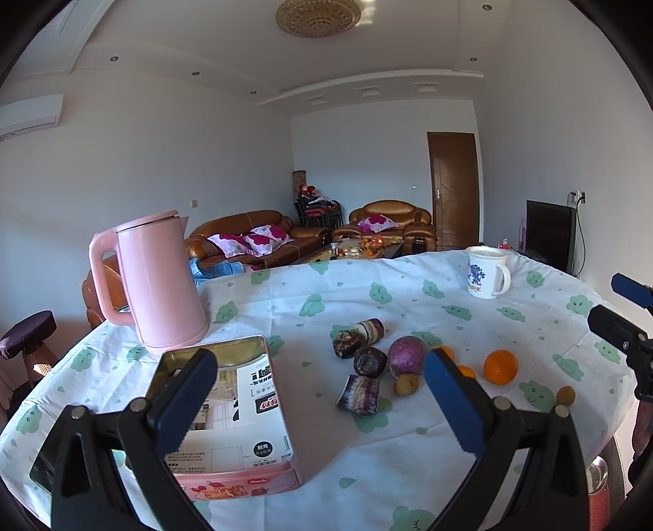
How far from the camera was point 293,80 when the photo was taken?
2.87 meters

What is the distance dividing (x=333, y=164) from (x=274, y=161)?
3.605 ft

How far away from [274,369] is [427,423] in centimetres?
20.4

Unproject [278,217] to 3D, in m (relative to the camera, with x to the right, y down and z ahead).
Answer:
(-0.635, -0.957, 3.720)

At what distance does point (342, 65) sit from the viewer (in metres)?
2.50

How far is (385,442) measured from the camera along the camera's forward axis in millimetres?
190

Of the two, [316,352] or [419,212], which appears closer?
[316,352]

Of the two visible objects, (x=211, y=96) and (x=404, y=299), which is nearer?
(x=404, y=299)

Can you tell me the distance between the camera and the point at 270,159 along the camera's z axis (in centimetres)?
391.2

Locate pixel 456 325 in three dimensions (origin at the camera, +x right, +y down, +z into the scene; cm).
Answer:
(22.8, 7.7, 36.5)

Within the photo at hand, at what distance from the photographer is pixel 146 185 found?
2.02 m

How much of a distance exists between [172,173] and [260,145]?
1813mm

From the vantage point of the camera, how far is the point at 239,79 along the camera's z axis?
248.1 centimetres

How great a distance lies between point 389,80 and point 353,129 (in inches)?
51.58

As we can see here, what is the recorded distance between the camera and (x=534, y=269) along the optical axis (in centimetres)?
43.4

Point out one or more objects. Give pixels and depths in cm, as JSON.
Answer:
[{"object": "tin", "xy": [229, 409], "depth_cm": 24.6}]

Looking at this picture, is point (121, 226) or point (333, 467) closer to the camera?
point (333, 467)

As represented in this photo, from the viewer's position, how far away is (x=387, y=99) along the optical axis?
3502 millimetres
